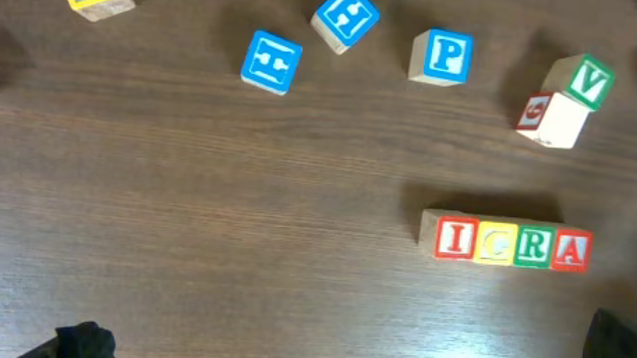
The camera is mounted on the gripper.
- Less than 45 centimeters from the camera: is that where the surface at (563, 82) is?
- yes
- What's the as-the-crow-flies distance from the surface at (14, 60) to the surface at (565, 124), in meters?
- approximately 0.363 meters
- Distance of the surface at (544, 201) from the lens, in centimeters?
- approximately 34.5 centimeters
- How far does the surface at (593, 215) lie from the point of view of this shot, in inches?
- approximately 13.9 inches
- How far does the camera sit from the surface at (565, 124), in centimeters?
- approximately 30.8 centimeters
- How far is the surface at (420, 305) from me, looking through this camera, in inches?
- approximately 13.4 inches
